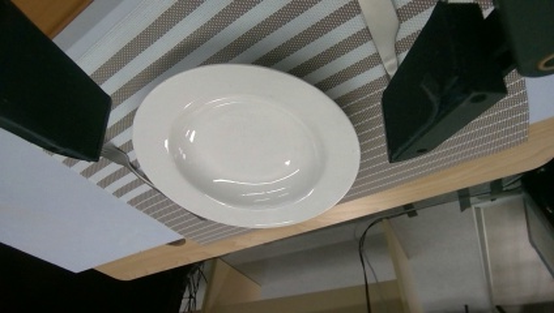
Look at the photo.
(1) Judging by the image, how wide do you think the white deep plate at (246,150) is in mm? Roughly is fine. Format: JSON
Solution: {"estimate_mm": 206}
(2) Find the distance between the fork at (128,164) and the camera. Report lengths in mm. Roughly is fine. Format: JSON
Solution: {"estimate_mm": 332}
